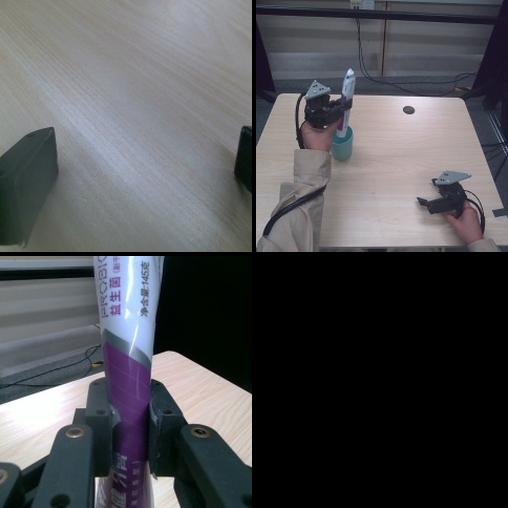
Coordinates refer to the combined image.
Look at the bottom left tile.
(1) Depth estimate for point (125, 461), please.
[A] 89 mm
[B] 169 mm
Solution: A
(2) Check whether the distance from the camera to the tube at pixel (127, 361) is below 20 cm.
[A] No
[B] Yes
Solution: B
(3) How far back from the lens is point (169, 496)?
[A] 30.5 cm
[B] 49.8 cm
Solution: A
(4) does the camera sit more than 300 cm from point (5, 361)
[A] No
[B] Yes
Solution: A
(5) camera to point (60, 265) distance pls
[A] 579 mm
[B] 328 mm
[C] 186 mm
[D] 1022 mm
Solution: D
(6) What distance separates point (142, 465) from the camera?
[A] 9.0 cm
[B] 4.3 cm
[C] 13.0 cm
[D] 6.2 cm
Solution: A
